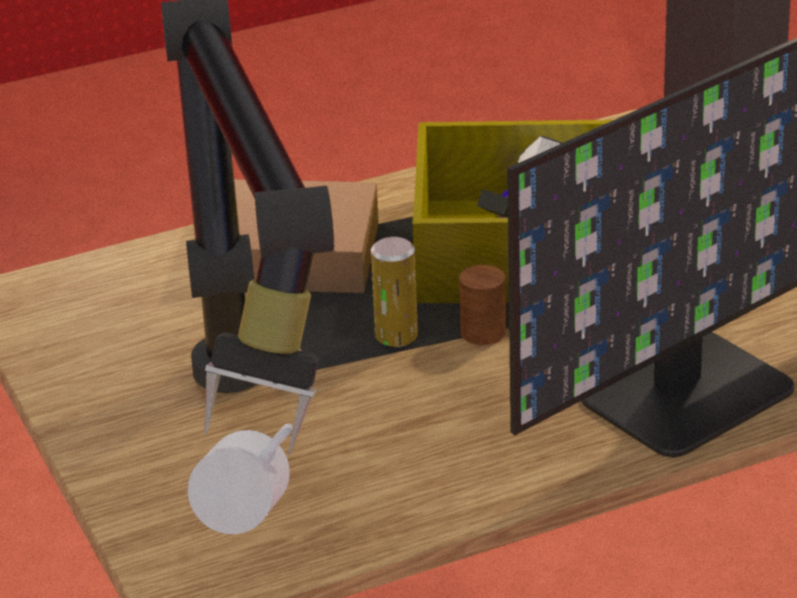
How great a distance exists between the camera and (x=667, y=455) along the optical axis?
2.713 m

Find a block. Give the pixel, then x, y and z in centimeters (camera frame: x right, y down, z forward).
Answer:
[493, 203], at (12.2, -12.3, 301.2)

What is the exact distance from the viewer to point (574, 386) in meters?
2.661

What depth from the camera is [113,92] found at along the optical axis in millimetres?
5362

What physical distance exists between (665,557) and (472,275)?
116.5 cm

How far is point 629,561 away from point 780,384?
1.150 meters

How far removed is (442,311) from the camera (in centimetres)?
298.6

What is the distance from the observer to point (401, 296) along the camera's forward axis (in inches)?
113.27

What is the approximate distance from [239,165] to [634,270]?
467mm

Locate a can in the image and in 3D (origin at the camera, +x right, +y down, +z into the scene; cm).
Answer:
[394, 291], at (-0.5, -0.9, 287.2)

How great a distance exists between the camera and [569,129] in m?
3.143

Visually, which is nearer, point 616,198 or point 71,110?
point 616,198

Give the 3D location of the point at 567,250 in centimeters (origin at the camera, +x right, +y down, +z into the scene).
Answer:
(18.4, -5.3, 255.3)

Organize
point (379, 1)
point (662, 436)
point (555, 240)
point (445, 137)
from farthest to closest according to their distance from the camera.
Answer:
point (379, 1) > point (445, 137) > point (662, 436) > point (555, 240)

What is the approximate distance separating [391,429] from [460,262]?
0.289 m

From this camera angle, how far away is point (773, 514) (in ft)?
13.118

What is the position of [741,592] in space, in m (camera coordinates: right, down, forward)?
(0.560, 0.479, 3.832)

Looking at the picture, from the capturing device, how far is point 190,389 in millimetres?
2863
